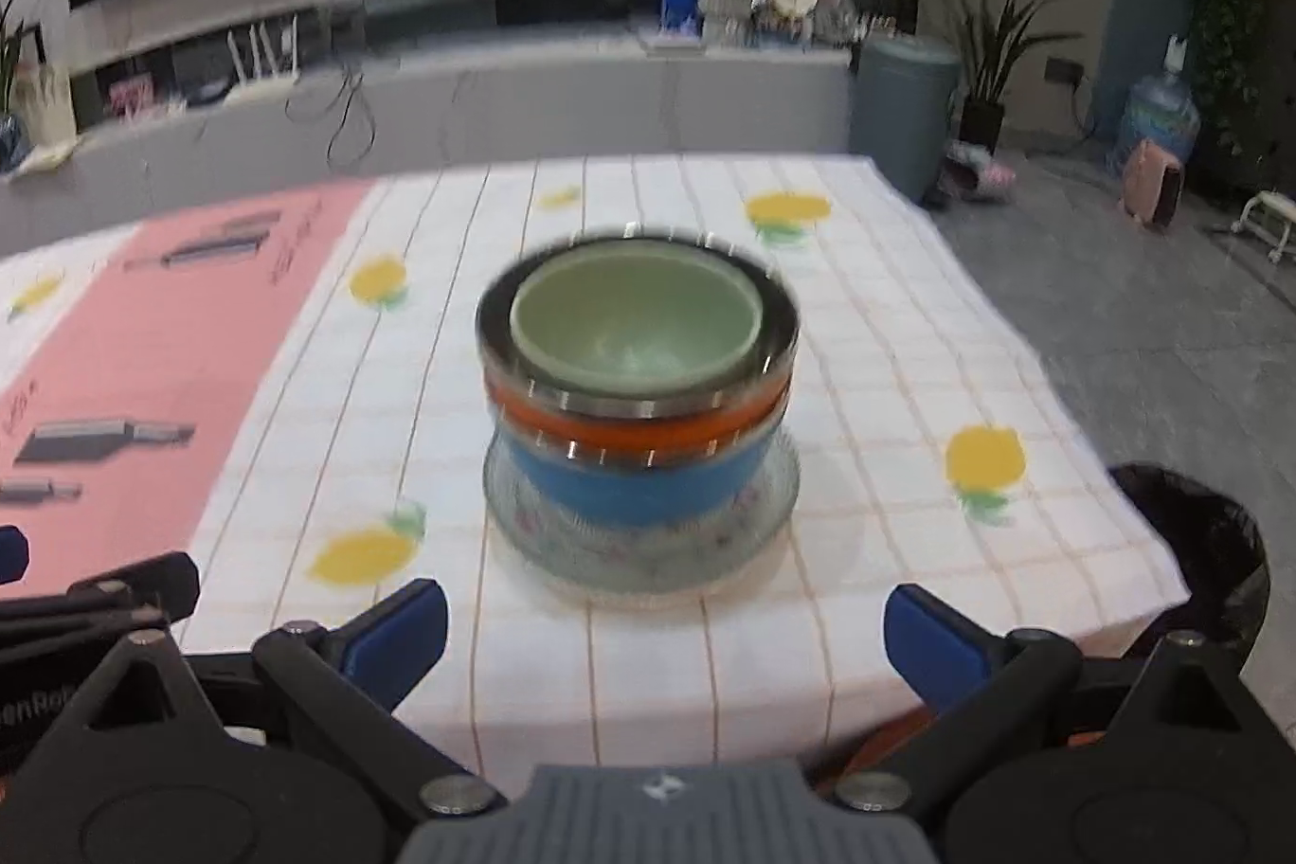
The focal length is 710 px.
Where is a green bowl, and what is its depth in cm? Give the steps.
Pixel: (634, 318)
Endpoints: (512, 305), (759, 330)
Apparent span = √((759 - 512)² + (330 - 305)²) = 248 px
Actual span ≈ 10.1 cm
Distance from the camera = focal length · actual span / apparent span = 710 · 10.1 / 248 = 28.9 cm
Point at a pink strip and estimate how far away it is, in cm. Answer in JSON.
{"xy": [176, 332], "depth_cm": 47.2}
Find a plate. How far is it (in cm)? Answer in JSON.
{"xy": [656, 567], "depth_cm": 30.5}
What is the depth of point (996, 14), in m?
1.655
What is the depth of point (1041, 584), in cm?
32.1
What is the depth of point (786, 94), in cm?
163.3
